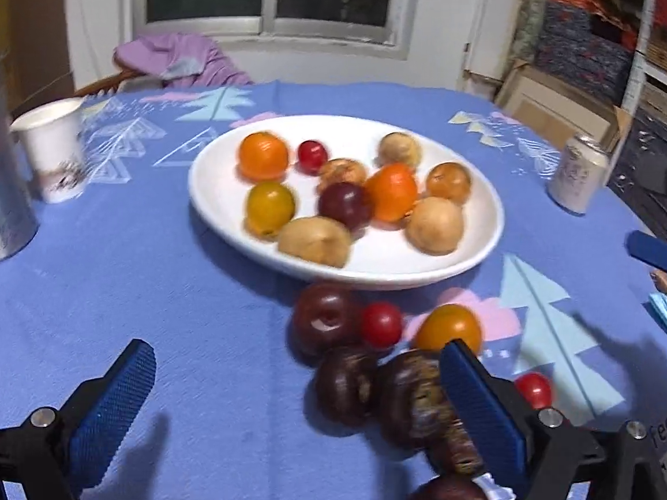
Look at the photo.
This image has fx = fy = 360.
### If I flick the white plate at (487, 235) sideways toward whichever left-or-right border of the image is farthest, does it go left or right?
left

### To push the dark plum toward the paper cup, which side of the dark plum does my hand go on, right or left, from the camera's view?
right

### If the image is rotated 180 degrees, which side of the paper cup does the pale yellow fruit at (317, 241) end up on: right or left?
left

